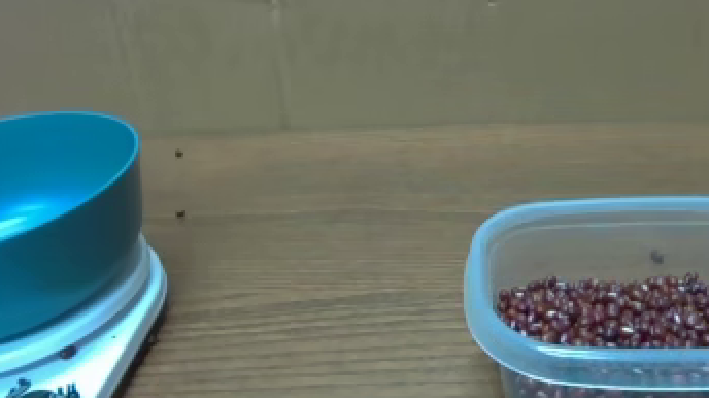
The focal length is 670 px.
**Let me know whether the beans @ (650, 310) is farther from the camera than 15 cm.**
yes

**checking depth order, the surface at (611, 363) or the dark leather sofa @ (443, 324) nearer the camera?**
I can't spot any dark leather sofa.

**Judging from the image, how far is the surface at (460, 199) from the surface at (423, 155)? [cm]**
The straight-line distance between the surface at (460, 199) and the surface at (423, 155) is 8.4 cm.

